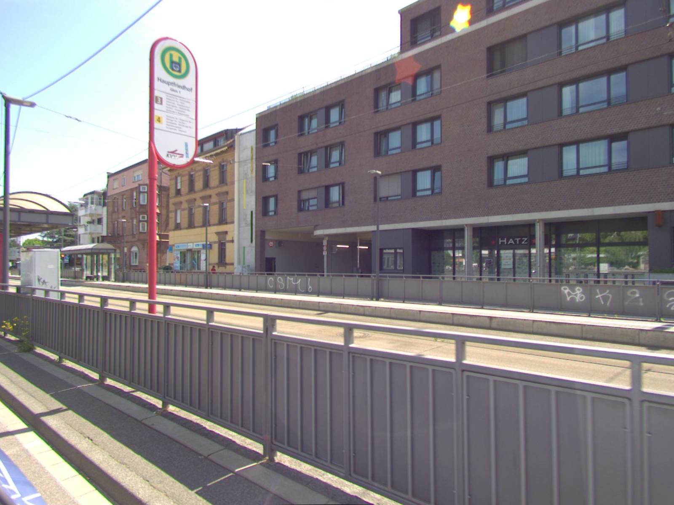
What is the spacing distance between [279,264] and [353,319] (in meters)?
26.0

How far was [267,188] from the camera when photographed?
116 feet

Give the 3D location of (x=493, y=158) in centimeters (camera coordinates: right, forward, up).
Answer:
(851, 2294, 496)

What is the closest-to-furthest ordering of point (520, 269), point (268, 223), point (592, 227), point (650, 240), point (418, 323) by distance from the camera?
point (418, 323) → point (650, 240) → point (592, 227) → point (520, 269) → point (268, 223)

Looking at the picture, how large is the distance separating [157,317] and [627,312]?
42.5ft

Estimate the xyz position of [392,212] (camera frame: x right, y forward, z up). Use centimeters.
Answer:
(352, 2679, 248)

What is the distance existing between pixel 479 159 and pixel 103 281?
30.5 meters

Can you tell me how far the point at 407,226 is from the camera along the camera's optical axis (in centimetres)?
2594

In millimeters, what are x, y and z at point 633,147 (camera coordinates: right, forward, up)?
(12841, 18371, 4446)

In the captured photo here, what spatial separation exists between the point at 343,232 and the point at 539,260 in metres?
12.9

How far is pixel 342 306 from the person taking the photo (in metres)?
13.7

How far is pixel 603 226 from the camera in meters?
20.9

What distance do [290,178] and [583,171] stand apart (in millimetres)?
20734

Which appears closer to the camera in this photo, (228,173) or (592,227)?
(592,227)

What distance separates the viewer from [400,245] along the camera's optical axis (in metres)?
26.4

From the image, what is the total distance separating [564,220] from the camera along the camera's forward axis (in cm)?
2165

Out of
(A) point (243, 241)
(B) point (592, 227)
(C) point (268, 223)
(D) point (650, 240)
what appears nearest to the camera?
(D) point (650, 240)

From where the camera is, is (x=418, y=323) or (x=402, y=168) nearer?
(x=418, y=323)

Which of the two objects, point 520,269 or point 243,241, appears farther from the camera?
point 243,241

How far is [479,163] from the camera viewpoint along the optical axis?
75.3ft

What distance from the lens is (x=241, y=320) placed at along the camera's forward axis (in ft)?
39.3

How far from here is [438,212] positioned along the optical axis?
24.6 m

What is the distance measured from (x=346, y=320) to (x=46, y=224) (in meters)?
7.97
